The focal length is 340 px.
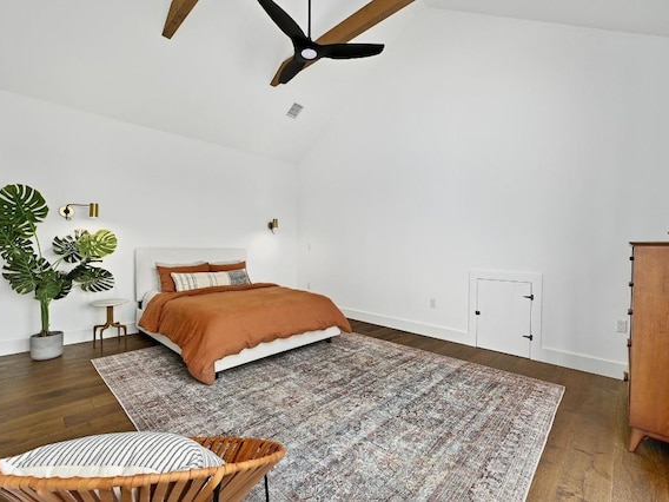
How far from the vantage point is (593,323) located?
3.23m

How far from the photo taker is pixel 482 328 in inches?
155

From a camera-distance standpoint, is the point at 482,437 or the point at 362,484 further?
the point at 482,437

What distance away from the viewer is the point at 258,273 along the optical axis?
18.9ft

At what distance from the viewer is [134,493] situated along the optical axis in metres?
0.83

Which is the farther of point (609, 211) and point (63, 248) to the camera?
point (63, 248)

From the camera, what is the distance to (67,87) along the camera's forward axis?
3625mm

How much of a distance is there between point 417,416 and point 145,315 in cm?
306

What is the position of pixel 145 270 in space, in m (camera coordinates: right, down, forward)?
(-2.43, 0.25, 4.34)

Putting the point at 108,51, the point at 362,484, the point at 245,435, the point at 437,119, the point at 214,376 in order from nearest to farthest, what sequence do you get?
1. the point at 362,484
2. the point at 245,435
3. the point at 214,376
4. the point at 108,51
5. the point at 437,119

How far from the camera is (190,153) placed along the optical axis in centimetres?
487

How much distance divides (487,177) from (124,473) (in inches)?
158

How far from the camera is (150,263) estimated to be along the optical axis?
4394 mm

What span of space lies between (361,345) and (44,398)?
9.24ft

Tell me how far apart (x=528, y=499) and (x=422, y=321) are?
2.84m

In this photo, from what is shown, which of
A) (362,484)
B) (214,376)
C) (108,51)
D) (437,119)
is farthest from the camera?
(437,119)

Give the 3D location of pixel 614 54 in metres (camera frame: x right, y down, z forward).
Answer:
(2.47, -1.74, 3.06)

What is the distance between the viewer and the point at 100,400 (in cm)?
252

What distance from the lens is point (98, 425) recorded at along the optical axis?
85.9 inches

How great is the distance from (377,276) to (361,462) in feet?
10.6

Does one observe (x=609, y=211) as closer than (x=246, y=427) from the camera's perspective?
No

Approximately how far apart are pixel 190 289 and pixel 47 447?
3.30m

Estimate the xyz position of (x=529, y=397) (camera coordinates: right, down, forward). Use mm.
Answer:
(1501, 1132, 2659)
